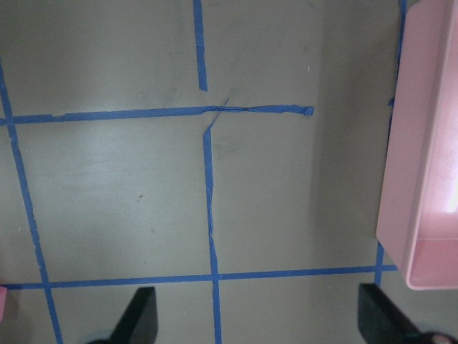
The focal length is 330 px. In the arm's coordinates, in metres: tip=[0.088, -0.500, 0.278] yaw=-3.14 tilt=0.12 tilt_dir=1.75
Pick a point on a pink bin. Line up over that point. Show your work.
Pink bin: pixel (417, 227)
Going straight down, the gripper lands at: (236, 170)
Error right in the image ≈ 0.188 m
Error up in the image ≈ -0.046 m
Image right, in the arm's axes = (cos(yaw), sin(yaw)) = (cos(-3.14), sin(-3.14)) = (-1.000, -0.002)
Image up, in the arm's axes = (-sin(yaw), cos(yaw)) = (0.002, -1.000)
Move = error right · image right + error up · image up = 0.188 · (-1.000, -0.002) + (-0.046) · (0.002, -1.000) = (-0.188, 0.046) m
New position = tip + move = (0.088, -0.500) + (-0.188, 0.046) = (-0.100, -0.454) m
Length of the move = √((-0.188)² + 0.046²) = 0.194 m
Already lined up (within 0.02 m)? 0.194 ≥ 0.02, so no
